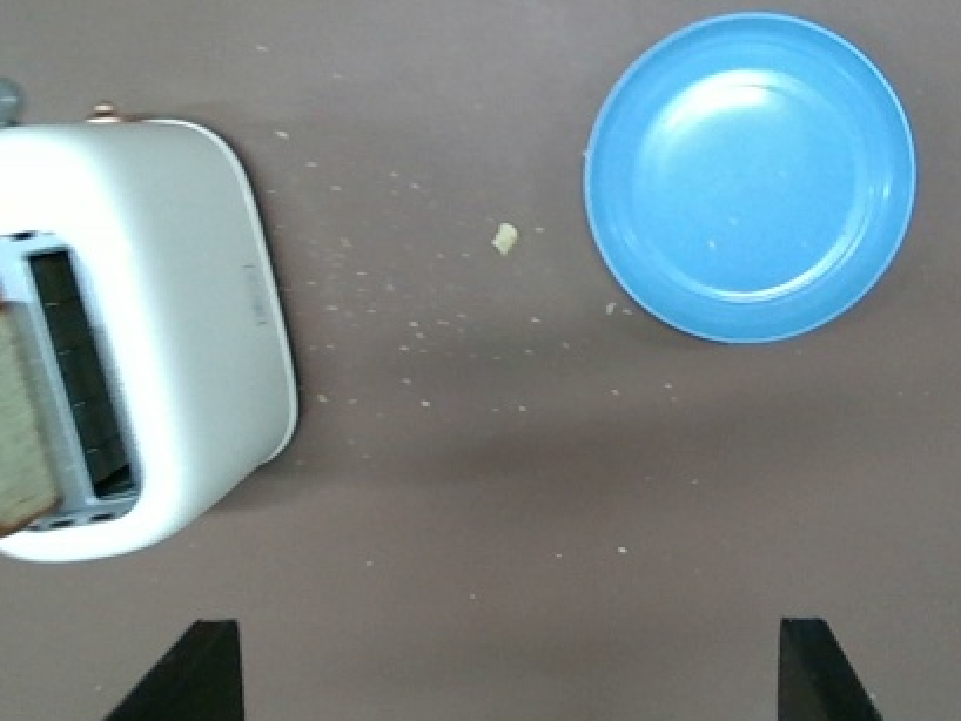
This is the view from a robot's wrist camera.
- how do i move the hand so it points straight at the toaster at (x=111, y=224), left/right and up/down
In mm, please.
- 213 mm left; 72 mm up
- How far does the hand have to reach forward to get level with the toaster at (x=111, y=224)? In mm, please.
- 281 mm
